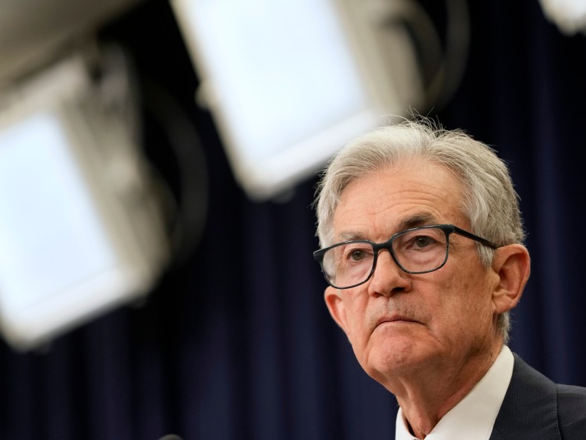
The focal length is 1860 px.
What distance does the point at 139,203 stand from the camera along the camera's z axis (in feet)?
22.2

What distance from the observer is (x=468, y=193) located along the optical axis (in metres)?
3.12

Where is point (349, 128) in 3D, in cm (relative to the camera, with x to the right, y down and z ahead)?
(16, -26, 540)

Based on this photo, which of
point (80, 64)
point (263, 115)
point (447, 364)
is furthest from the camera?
point (80, 64)

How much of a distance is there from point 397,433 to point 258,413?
10.6 feet

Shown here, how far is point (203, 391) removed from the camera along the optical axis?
263 inches

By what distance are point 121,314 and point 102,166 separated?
929mm

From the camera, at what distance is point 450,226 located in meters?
2.99

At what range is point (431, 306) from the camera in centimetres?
293

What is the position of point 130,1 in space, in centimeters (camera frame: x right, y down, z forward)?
(-64, -86, 734)

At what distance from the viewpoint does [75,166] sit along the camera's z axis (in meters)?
6.47

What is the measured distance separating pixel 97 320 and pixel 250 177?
1.94 metres

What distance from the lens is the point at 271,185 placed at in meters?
5.79

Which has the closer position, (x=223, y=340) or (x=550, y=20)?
(x=550, y=20)

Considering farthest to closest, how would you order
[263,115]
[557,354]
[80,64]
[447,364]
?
[80,64] > [263,115] > [557,354] > [447,364]

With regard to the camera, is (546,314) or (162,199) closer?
(546,314)

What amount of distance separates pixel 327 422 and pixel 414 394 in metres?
3.03

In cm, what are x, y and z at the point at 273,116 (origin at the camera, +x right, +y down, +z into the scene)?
(-6, -31, 567)

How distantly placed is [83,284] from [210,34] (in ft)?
4.15

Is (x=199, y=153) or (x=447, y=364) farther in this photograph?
(x=199, y=153)

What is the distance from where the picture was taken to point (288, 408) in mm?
6203

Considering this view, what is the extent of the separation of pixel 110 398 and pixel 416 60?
7.52 feet

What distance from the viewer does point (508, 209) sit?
3.20 m
